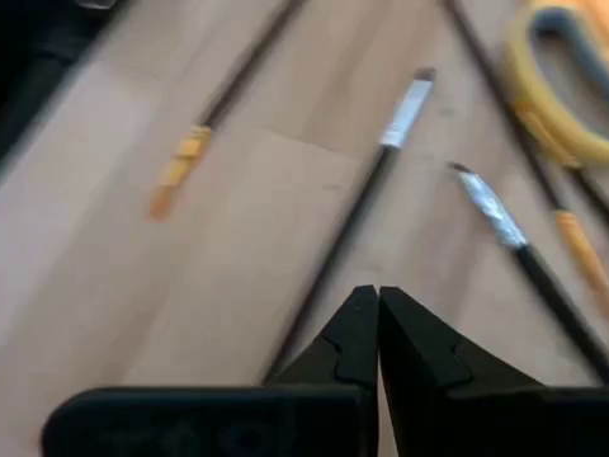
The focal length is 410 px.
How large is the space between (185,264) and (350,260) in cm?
5.7

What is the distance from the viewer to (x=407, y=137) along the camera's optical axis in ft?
0.48

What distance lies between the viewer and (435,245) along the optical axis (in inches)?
5.25

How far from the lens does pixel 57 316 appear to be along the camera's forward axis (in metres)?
0.15

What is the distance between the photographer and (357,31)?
6.59 inches

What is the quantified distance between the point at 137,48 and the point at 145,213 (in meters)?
0.08

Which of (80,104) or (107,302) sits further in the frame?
(80,104)

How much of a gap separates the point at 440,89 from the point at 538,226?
0.06 m

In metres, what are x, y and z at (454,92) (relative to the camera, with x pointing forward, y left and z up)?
(0.151, -0.057, 0.052)

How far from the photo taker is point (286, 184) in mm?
149

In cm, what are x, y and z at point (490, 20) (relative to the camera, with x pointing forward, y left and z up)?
(16.0, -7.5, 8.4)

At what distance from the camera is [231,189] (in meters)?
0.15

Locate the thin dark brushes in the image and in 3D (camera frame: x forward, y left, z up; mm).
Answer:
(364, 203), at (142, -21, 9)

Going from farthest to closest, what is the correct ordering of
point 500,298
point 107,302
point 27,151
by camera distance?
point 27,151, point 107,302, point 500,298

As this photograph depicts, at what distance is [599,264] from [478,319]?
0.04m

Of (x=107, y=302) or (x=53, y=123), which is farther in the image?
(x=53, y=123)

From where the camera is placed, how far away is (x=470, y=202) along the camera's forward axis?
0.14 m

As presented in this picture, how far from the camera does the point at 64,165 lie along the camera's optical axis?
16.7 cm
